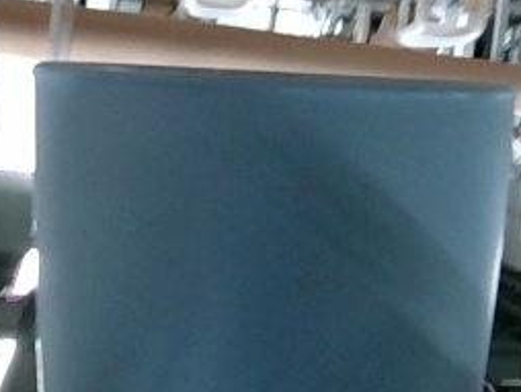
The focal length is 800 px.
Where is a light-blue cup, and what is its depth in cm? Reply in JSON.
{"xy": [271, 247], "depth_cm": 11.4}
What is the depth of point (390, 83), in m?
0.12
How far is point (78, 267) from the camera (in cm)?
12.1
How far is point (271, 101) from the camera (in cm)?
11.0
